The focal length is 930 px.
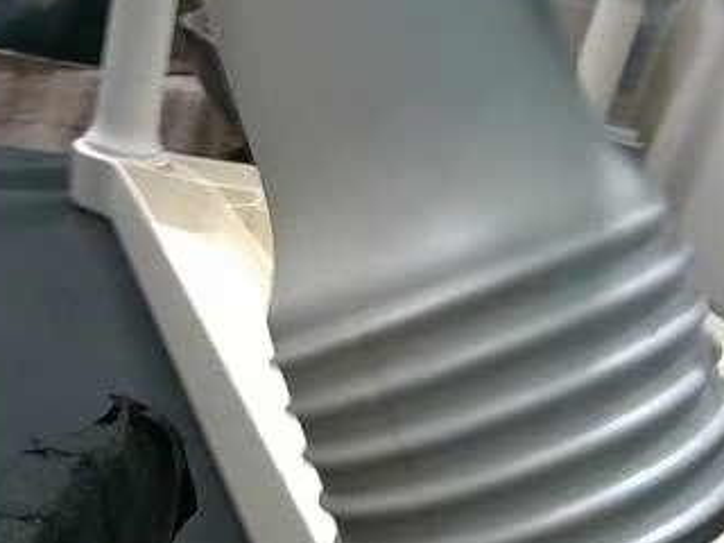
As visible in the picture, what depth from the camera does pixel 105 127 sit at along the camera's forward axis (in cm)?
57.9

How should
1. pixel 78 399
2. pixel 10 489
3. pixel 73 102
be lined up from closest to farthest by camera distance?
pixel 10 489
pixel 78 399
pixel 73 102

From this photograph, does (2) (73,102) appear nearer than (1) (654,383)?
No

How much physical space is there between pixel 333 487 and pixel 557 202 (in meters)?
0.038

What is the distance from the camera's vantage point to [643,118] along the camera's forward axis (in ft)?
2.743

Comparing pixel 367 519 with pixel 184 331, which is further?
pixel 184 331

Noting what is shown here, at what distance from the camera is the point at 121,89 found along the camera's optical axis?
0.575m

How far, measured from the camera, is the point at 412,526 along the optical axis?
0.090 m

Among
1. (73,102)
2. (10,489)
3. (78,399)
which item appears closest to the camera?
(10,489)

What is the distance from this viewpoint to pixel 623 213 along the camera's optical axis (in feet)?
0.294

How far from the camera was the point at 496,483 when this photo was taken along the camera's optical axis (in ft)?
0.280

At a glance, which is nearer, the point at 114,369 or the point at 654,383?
the point at 654,383

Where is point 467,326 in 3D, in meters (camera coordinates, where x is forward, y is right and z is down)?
(0.085, 0.010, 0.005)

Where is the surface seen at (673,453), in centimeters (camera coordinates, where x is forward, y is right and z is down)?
(8.7, 3.1, 1.8)

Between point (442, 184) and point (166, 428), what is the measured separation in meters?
0.038

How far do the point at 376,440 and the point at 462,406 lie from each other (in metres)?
0.010

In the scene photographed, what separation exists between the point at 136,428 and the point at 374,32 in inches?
1.79

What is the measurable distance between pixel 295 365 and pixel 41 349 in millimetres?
325

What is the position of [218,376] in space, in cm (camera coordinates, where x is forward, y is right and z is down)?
(36.2, -5.6, 4.2)

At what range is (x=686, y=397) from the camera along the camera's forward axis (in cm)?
8.9

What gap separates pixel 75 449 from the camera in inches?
3.33

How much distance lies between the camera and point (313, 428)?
3.81 inches

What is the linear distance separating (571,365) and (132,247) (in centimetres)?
44.3
